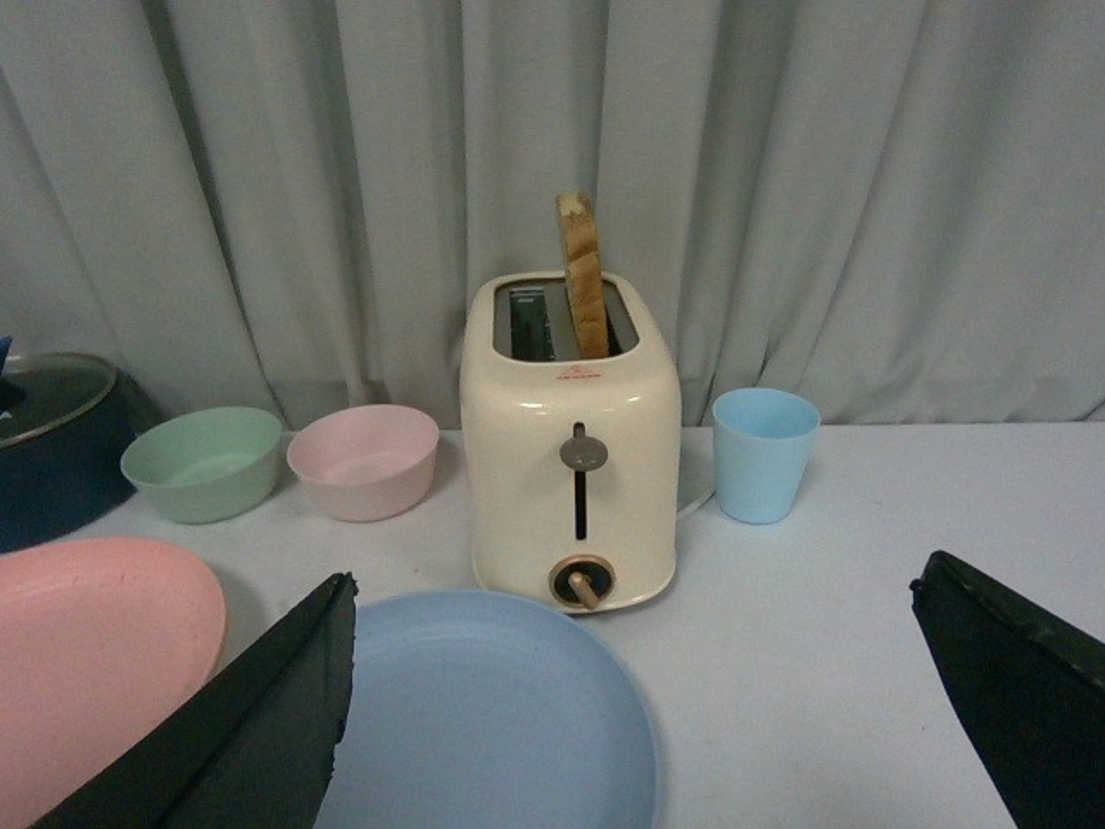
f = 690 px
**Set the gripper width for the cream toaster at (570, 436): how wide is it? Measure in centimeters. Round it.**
12 cm

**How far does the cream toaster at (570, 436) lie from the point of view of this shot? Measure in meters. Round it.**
0.37 m

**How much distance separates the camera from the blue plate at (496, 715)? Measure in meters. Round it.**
0.37 m

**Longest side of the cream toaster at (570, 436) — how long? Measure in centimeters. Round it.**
19 cm

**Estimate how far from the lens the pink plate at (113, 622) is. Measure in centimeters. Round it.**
43 cm

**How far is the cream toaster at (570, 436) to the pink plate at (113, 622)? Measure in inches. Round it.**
13 in

